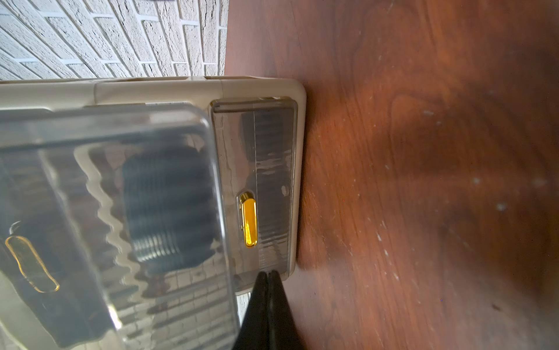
What's the distance from my viewpoint to the spot at (248, 219)? (Unit: inches) Number only. -> 5.8
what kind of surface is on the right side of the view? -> it's a smooth wooden surface with visible grain.
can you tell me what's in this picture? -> a pale container or appliance with clear panels and a shiny yellow-gold piece sits by a reddish-brown wood surface, with a brick-patterned wall behind and a dark gripper at the bottom edge.
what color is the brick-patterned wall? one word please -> white
i need the depth for the spot at pixel (154, 239)
(Unit: inches) Number only. -> 4.8
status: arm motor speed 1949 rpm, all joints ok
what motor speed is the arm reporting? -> 1949 rpm
